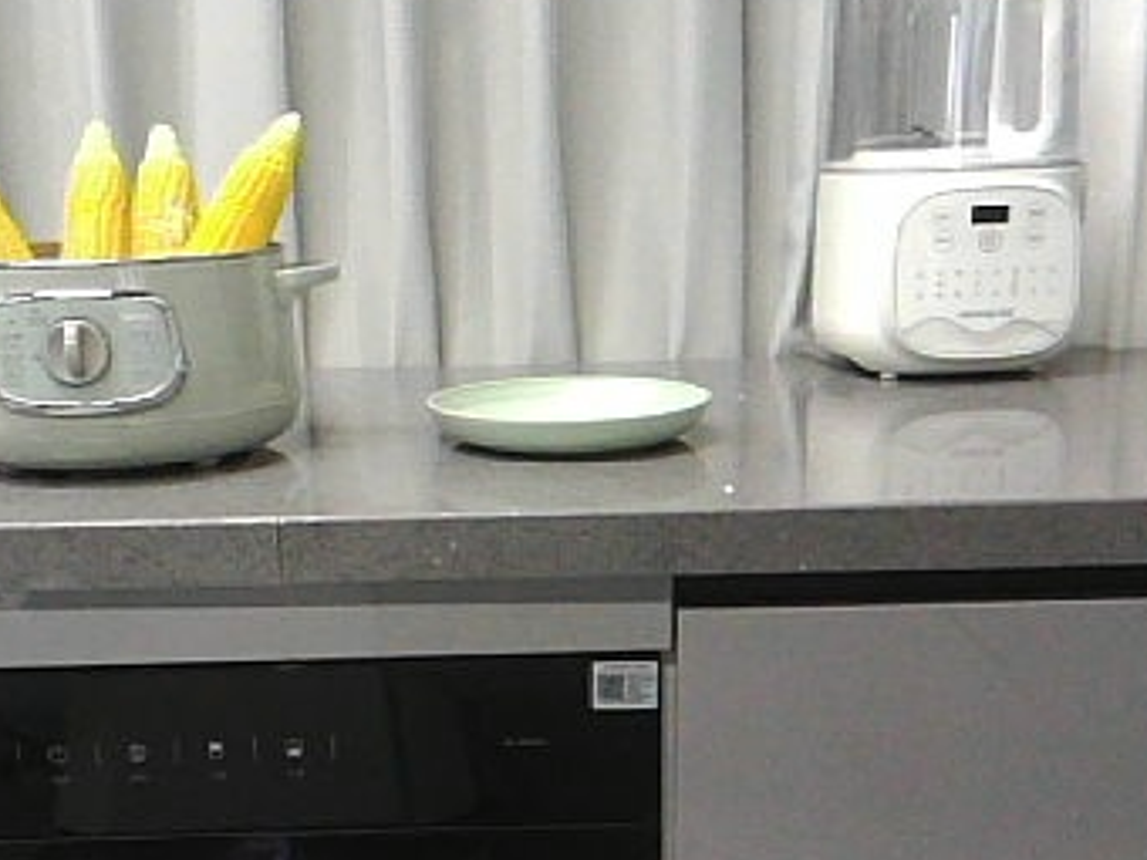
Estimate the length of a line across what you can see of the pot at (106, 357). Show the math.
Actual size: about 12.9 cm
Edge pixels: (104, 262), (110, 468)
Apparent size = sqrt((110 - 104)^2 + (468 - 262)^2) = 206 px
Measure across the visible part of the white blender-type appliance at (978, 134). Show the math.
Actual size: about 21.7 cm
Edge pixels: (827, 133), (1076, 136)
Apparent size = sqrt((1076 - 827)^2 + (136 - 133)^2) = 249 px
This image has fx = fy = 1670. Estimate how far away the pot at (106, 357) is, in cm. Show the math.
Depth = focal length * actual size / apparent size = 1670 * 12.9 / 206 = 104.6 cm
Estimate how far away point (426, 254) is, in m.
1.51
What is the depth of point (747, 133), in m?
1.50
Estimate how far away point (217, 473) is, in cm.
110.9
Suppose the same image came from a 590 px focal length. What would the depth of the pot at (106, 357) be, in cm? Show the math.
Depth = focal length * actual size / apparent size = 590 * 12.9 / 206 = 36.9 cm
